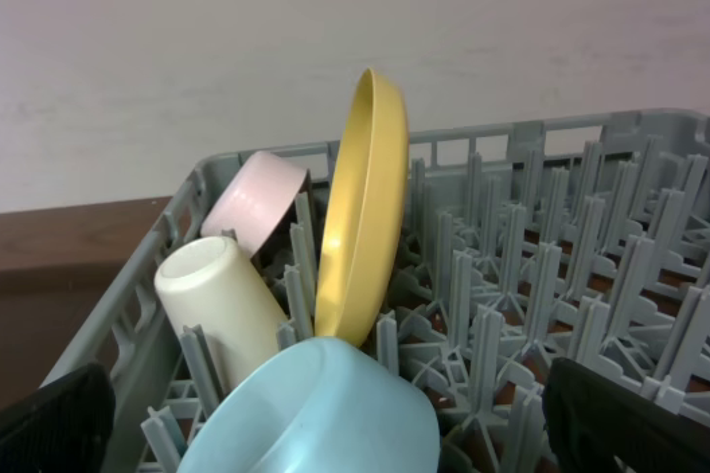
sideways move to the small white cup seen at (214, 294): left by 0.062 metres
range to the round yellow plate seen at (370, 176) from gripper tips: 0.124 metres
approach-axis distance from the fingertips to the small white cup seen at (214, 294): 0.145 metres
